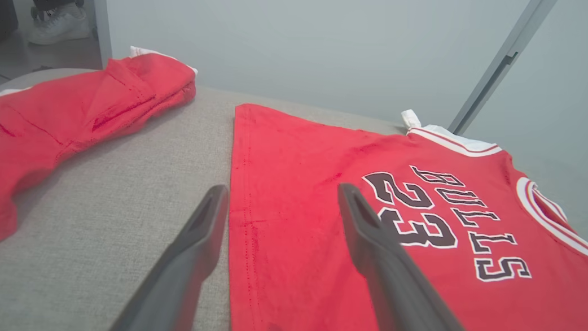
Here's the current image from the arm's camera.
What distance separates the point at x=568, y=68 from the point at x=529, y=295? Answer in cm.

83.9 centimeters

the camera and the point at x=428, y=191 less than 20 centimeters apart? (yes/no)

no

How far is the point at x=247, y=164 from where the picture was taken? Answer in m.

0.284 meters

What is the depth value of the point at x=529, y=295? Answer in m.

0.248 meters

